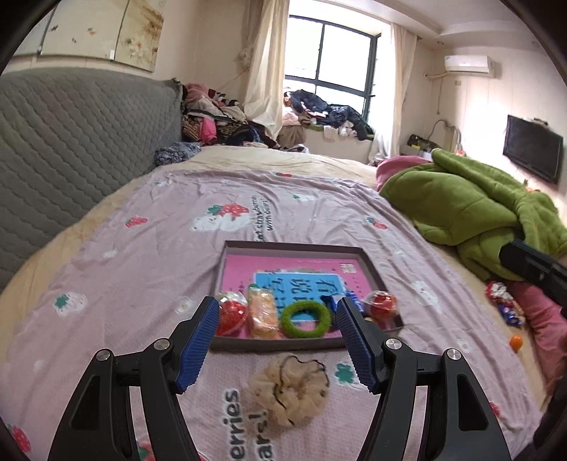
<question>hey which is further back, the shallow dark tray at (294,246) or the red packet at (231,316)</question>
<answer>the shallow dark tray</answer>
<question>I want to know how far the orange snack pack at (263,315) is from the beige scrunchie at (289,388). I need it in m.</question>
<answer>roughly 0.119 metres</answer>
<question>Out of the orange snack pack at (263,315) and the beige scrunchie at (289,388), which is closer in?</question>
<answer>the beige scrunchie</answer>
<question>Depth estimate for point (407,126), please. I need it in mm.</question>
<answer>roughly 2406 millimetres</answer>
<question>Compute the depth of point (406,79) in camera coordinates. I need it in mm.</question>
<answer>roughly 1939 millimetres</answer>
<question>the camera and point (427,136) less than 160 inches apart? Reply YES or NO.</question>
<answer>YES</answer>
